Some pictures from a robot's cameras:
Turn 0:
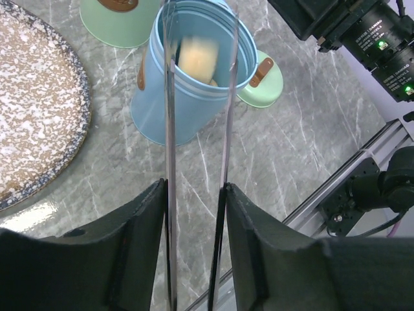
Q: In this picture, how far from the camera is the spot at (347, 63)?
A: 61.2 centimetres
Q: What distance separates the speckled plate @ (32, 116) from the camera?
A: 29.1 centimetres
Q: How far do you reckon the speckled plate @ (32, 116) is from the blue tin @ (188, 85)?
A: 19.8 centimetres
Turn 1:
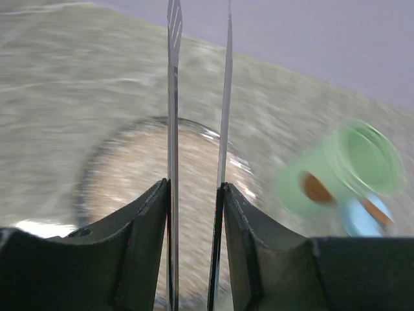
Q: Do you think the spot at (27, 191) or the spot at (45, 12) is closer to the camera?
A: The spot at (27, 191)
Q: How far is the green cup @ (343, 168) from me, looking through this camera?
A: 32.3 centimetres
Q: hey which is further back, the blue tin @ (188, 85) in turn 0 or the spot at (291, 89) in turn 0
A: The spot at (291, 89) in turn 0
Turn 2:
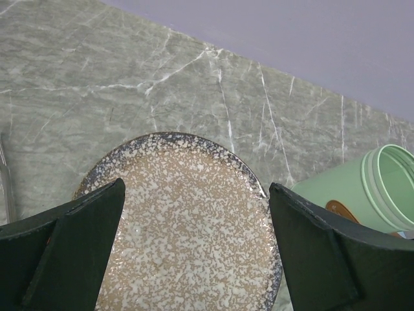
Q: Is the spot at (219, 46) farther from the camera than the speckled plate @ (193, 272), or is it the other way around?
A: The spot at (219, 46)
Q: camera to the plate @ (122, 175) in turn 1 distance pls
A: 36.3 centimetres
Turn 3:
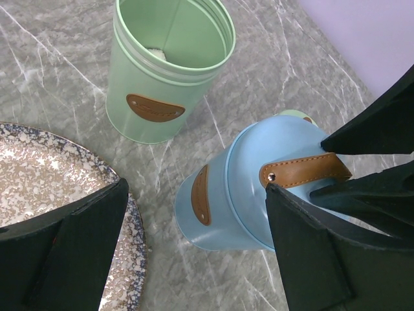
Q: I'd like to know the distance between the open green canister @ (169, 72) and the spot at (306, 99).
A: 36.4 centimetres
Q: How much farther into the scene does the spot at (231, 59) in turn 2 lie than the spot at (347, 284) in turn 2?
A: 43.1 centimetres
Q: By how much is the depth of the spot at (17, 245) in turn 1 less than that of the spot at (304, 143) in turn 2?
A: 45.2 centimetres
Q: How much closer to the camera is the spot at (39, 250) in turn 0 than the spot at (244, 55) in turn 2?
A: 47.5 centimetres
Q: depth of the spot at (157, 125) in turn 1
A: 40.5 centimetres
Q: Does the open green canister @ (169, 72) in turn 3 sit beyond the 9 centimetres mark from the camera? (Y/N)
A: Y
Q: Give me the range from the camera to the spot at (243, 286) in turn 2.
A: 32.0 centimetres
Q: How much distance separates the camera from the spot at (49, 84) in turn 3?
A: 30.3 centimetres
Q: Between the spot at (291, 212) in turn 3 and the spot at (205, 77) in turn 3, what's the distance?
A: 14.5 centimetres
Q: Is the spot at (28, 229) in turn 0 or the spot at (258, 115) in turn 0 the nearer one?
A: The spot at (28, 229) in turn 0
